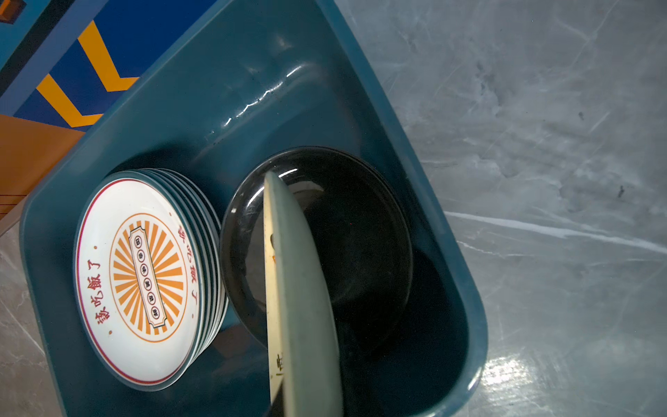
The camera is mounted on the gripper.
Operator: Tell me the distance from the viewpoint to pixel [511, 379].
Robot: about 16.0 cm
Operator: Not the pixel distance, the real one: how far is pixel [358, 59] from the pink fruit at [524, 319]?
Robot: not in frame
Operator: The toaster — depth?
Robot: not visible
